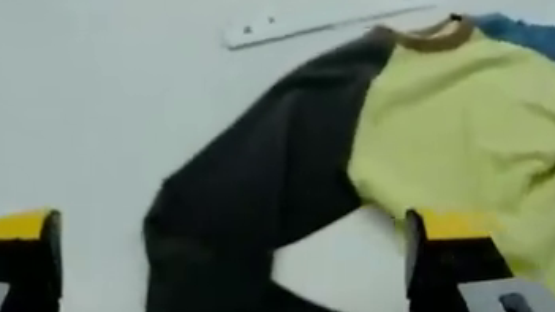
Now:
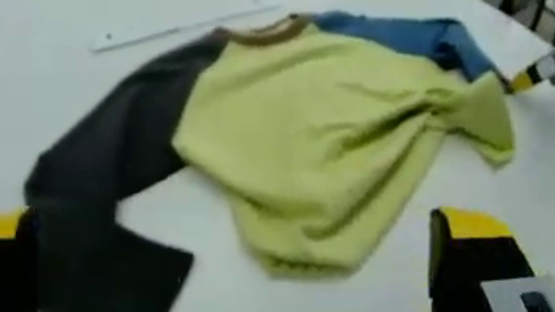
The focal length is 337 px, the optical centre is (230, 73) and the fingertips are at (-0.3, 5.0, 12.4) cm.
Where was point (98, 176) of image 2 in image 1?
[250, 214]
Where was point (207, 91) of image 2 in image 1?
[380, 104]
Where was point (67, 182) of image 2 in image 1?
[205, 221]
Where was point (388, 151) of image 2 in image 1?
out of view
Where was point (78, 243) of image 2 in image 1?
[222, 306]
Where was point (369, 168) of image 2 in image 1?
out of view
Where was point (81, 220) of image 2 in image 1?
[226, 275]
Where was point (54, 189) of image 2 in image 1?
[187, 228]
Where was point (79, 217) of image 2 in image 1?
[224, 271]
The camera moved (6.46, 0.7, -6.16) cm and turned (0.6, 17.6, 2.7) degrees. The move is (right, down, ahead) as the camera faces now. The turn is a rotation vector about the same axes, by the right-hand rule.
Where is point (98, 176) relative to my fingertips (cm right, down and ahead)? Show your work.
In image 1: (250, 214)
Lens distortion: too large to triangulate
Depth by eye ≈ 25.5 cm
Right of the camera ≈ -11.0 cm
Down from the camera ≈ 8.6 cm
From the fingertips = (right, down, depth) − fingertips = (-11.0, 8.6, 25.5) − (-0.3, 5.0, 12.4) = (-10.7, 3.6, 13.1) cm
If I closed now, would that point be between the fingertips? no
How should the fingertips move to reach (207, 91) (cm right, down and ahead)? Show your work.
In image 1: (380, 104)
Lens distortion: too large to triangulate
Depth by eye ≈ 34.2 cm
Right of the camera = (x − centre x) × depth ÷ focal length = (207 − 230) × 34.2 ÷ 337 = -2.3 cm
Down from the camera = (y − centre y) × depth ÷ focal length = (91 − 73) × 34.2 ÷ 337 = 1.8 cm
From the fingertips = (right, down, depth) − fingertips = (-2.3, 1.8, 34.2) − (-0.3, 5.0, 12.4) = (-2.0, -3.2, 21.8) cm
If I closed now, would that point be between the fingertips? no
